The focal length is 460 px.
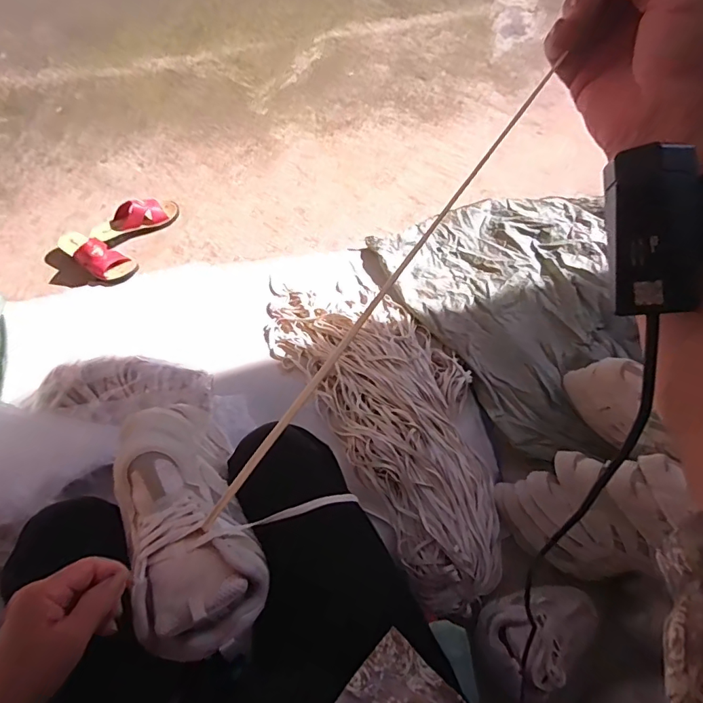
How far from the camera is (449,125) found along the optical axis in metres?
1.549

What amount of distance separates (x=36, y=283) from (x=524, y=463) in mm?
1253

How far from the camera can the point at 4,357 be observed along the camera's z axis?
1027 millimetres

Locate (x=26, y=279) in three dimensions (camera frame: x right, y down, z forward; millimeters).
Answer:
(-826, -183, 1161)

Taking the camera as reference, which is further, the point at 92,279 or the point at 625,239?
the point at 92,279

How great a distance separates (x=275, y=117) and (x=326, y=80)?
28.4 cm

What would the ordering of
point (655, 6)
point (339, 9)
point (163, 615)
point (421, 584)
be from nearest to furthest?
point (655, 6) < point (163, 615) < point (421, 584) < point (339, 9)

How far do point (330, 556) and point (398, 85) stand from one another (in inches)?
66.05

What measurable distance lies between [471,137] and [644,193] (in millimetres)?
1497

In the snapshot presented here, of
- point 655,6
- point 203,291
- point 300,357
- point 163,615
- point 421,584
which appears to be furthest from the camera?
point 203,291

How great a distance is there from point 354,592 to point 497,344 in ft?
2.299

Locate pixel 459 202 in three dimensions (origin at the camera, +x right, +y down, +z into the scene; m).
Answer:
(0.313, -0.431, 1.324)

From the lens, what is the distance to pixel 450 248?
1.236 meters

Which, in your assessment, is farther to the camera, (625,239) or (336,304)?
(336,304)

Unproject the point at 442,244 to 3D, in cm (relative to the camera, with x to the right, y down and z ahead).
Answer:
(24.5, -28.9, 123.7)

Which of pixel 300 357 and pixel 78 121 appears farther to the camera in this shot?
pixel 78 121

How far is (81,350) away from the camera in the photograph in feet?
3.515

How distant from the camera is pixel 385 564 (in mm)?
519

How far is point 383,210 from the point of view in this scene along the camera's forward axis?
52.23 inches

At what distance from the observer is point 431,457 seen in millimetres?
888

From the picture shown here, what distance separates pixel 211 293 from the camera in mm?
1155

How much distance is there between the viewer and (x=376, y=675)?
377 mm

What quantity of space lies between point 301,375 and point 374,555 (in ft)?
1.804
